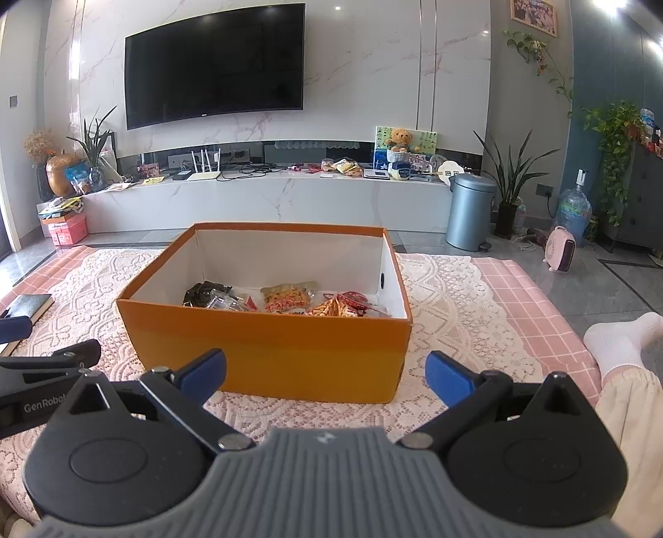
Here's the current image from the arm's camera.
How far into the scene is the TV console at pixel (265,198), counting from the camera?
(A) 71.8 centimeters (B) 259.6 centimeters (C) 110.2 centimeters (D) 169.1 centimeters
D
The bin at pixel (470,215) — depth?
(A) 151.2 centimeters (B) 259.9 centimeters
A
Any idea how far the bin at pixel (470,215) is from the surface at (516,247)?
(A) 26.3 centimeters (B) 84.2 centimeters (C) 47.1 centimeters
C
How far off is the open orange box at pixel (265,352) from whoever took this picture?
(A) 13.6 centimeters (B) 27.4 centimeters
B
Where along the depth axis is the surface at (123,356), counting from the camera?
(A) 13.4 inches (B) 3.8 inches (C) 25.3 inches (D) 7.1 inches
A
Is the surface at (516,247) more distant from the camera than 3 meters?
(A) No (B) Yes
A
